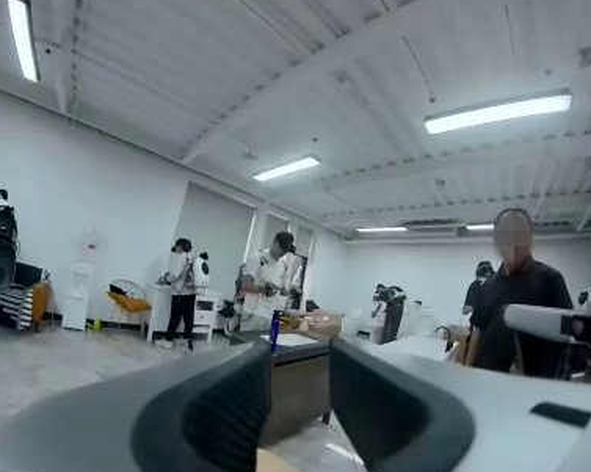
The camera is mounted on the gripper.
Work out how far the point at [176, 44] is from the camera's viewpoint. Report lengths in cm. 147 cm
Work out how far the point at [392, 163] is from the camera's viewpoint. Report lengths in cm. 284 cm
Work out how far the point at [475, 156] is from the camera's viewpoint. Report lengths in cm. 214 cm
Work out how far the point at [239, 206] is from the camera's viewpoint. Report lengths in cm. 432 cm
Work out how far the point at [358, 71] is from the camera's viewpoint. Report lengths in cm. 159 cm
Work out how far the point at [118, 108] is from the camera's viewpoint. Report lengths in cm. 233 cm
